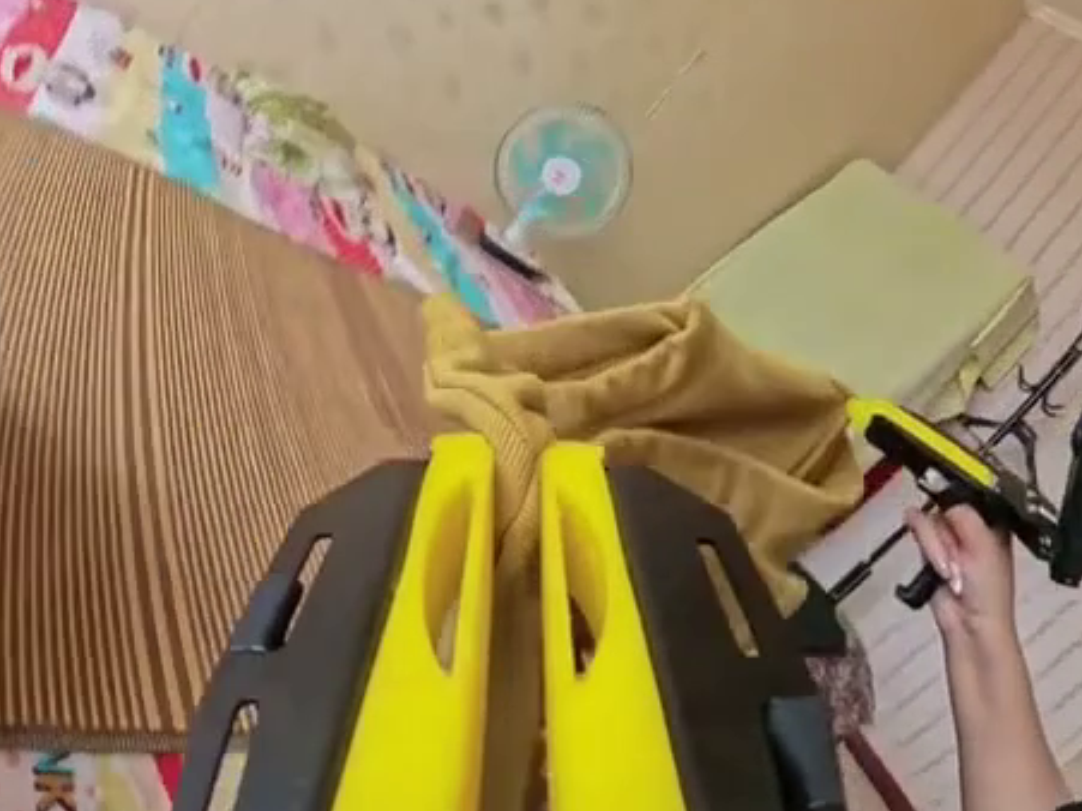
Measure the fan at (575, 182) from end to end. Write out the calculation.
True size ~ 35.2 cm
Endpoints: (497, 180), (626, 184)
Size in pixels = sqrt((626 - 497)**2 + (184 - 180)**2) = 129 px
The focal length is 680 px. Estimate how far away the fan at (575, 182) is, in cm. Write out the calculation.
Distance = focal length * true size / size in pixels = 680 * 35.2 / 129 = 185.6 cm
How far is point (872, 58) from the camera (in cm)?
215.1
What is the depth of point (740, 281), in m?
2.580
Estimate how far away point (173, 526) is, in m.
0.484
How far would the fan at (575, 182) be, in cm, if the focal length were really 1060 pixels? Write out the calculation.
Distance = focal length * true size / size in pixels = 1060 * 35.2 / 129 = 289.2 cm
